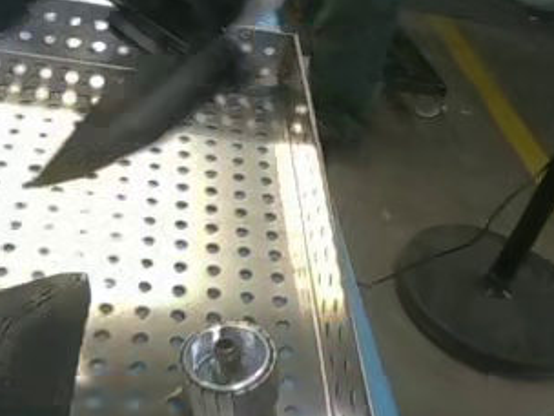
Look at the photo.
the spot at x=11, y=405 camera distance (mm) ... 75
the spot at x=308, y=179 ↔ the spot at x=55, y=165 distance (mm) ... 142
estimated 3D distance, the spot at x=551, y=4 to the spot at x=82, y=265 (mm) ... 237
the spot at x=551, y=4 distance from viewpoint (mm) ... 322
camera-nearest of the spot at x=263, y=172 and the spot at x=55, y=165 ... spot at x=55, y=165
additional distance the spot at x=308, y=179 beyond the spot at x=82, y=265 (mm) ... 50
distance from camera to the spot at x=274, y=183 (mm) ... 379
